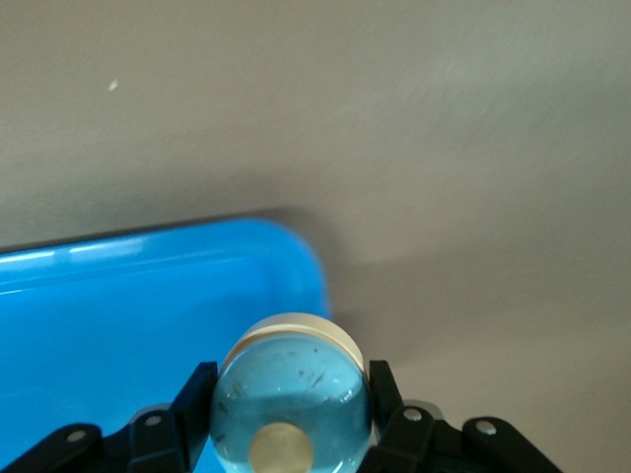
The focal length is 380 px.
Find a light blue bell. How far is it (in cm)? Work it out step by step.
Location: (292, 399)
Edges: (214, 393), (369, 393)
Size in pixels = 369 - 214 = 155 px
Actual size ≈ 5.4 cm
Depth = focal length * actual size / size in pixels = 380 * 5.4 / 155 = 13.2 cm
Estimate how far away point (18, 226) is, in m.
0.203
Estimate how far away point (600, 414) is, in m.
0.244
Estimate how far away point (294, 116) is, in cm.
19.8
